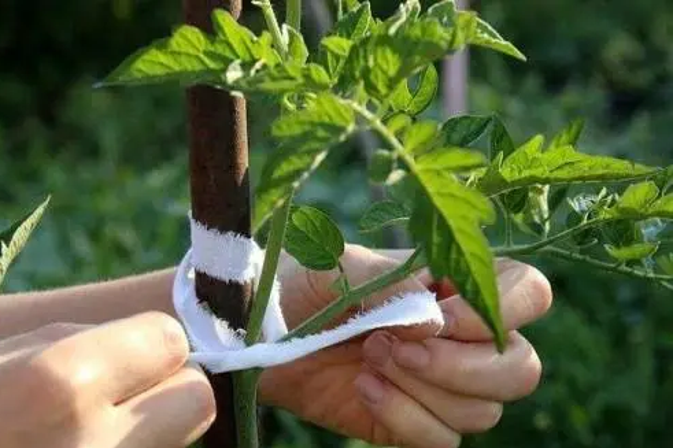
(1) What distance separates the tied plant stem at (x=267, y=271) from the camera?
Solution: 99.9 cm
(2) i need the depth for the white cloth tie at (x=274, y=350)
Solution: 99.9 cm
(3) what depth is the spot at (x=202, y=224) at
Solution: 102.8 cm
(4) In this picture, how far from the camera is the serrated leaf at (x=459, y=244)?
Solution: 87.1 cm
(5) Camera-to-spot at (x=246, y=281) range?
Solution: 103.6 cm
